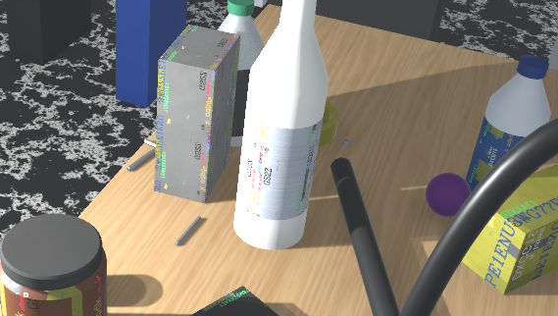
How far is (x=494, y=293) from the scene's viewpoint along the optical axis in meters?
0.84

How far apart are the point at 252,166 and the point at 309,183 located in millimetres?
64

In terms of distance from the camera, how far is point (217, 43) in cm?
86.1

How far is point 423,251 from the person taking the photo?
879 mm

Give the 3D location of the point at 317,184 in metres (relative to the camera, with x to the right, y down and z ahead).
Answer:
(0.045, 0.032, 0.958)

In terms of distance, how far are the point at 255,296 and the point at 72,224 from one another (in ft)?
0.63

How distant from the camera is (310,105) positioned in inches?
29.97

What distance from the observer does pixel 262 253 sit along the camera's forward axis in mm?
846

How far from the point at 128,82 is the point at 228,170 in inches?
63.71

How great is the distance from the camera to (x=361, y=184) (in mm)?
968

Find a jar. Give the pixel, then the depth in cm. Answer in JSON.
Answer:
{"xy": [53, 296], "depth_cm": 61.8}

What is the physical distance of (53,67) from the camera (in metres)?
2.69

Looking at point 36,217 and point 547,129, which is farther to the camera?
point 36,217

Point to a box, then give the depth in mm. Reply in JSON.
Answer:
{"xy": [195, 111], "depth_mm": 841}

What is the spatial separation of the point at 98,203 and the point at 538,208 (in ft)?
1.51

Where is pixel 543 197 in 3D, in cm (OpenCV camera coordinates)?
(26.9, 4.0, 84.7)

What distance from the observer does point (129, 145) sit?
2.36m
